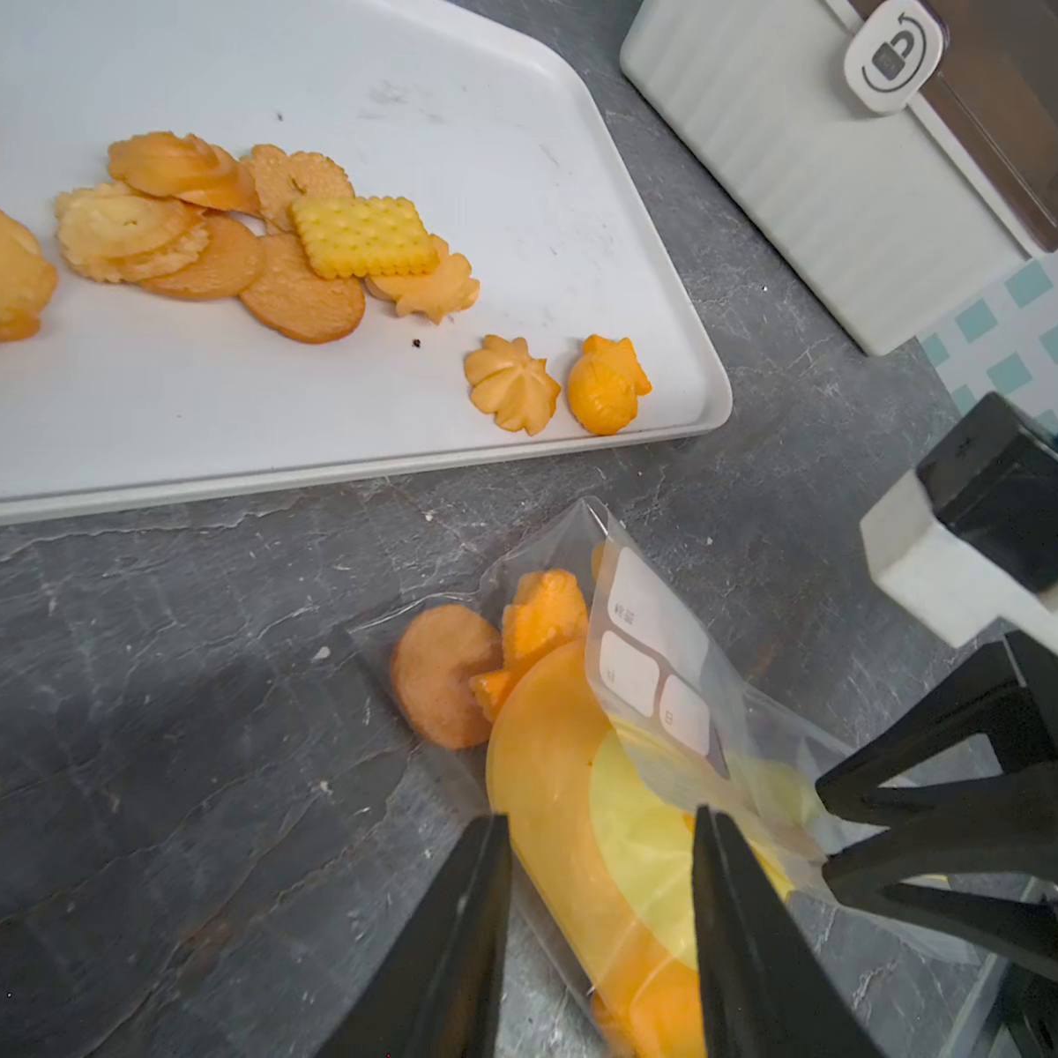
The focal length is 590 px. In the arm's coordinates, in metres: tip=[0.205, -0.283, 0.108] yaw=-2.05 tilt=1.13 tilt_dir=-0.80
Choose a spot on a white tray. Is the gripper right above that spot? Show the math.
White tray: at (156, 402)
Spot straight below the gripper: (404, 873)
Error right in the image ~ -0.094 m
Error up in the image ~ 0.111 m
Image right, in the arm's axes = (cos(yaw), sin(yaw)) = (cos(-2.05), sin(-2.05)) = (-0.461, -0.887)
Image up, in the arm's axes = (-sin(yaw), cos(yaw)) = (0.887, -0.461)
Move = error right * image right + error up * image up = -0.094 * (-0.461, -0.887) + 0.111 * (0.887, -0.461) = (0.142, 0.032) m
Target = tip + move = (0.205, -0.283) + (0.142, 0.032) = (0.347, -0.251) m
Length of the move = sqrt(0.142**2 + 0.032**2) = 0.146 m
Lined up (within 0.02 m)? 0.146 >= 0.02, so no
